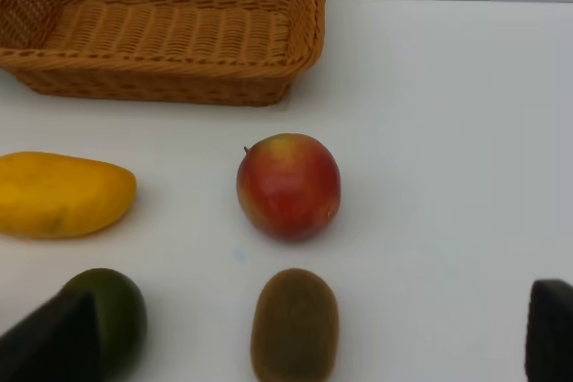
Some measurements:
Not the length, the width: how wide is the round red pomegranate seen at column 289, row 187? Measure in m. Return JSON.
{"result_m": 0.073}
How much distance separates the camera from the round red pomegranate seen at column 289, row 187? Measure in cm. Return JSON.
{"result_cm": 41.3}
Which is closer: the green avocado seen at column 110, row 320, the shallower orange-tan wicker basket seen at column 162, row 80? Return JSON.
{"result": "green avocado"}
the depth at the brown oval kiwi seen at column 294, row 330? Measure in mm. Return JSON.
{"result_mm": 368}
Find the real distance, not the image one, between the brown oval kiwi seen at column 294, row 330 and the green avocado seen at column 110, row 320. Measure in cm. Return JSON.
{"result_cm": 10.9}
